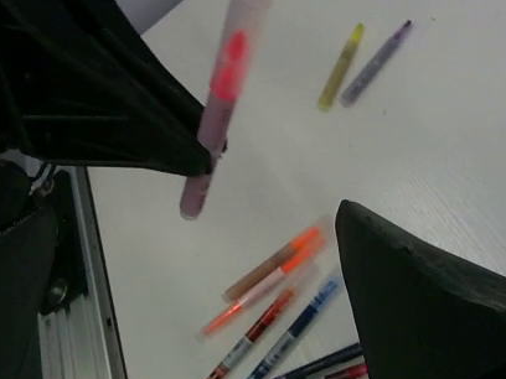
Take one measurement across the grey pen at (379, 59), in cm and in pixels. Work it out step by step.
True size ≈ 10.3 cm
Edge pixels: (342, 104), (411, 23)
Size in pixels = √((411 − 342)² + (104 − 23)²) = 106 px
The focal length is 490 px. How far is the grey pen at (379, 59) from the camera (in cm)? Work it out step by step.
Distance = focal length × true size ÷ size in pixels = 490 × 10.3 ÷ 106 = 47.6 cm
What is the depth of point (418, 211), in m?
0.385
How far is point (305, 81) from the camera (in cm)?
51.7
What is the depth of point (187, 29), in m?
0.688
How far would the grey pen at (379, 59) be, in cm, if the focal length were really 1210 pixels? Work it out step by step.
Distance = focal length × true size ÷ size in pixels = 1210 × 10.3 ÷ 106 = 117.6 cm
